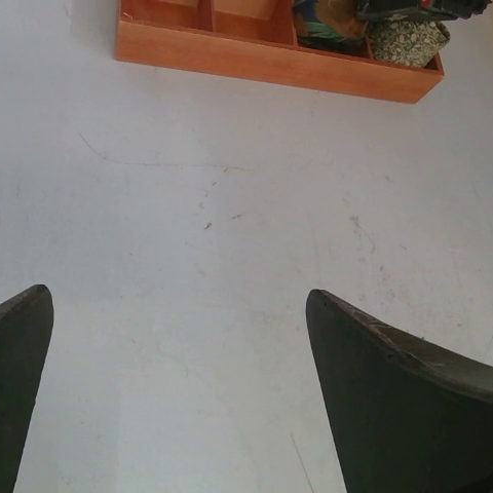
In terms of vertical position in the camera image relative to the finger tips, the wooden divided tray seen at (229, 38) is further up.
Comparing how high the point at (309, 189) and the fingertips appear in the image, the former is higher.
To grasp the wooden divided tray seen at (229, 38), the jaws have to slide right.
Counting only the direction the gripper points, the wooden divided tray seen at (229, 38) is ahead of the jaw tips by 0.33 m.
